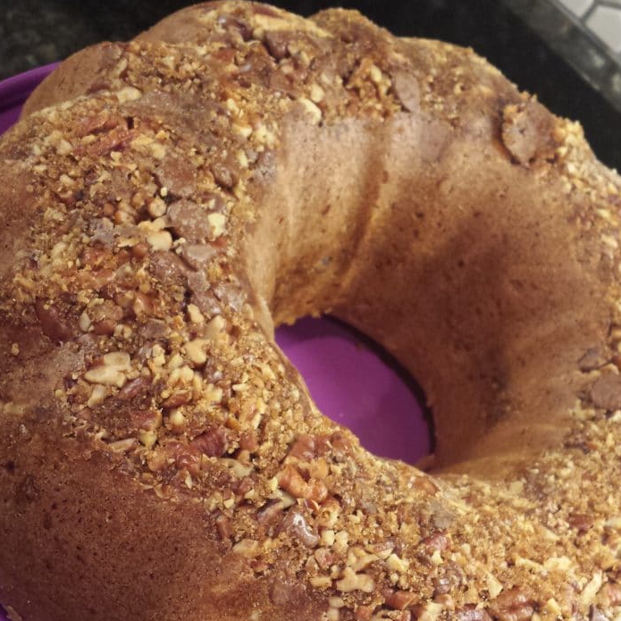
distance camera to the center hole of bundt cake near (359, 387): 371 millimeters
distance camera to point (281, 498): 280 millimeters
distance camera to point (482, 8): 393 millimeters
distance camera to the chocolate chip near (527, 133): 332 millimeters
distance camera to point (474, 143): 329 millimeters
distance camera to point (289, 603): 277 millimeters
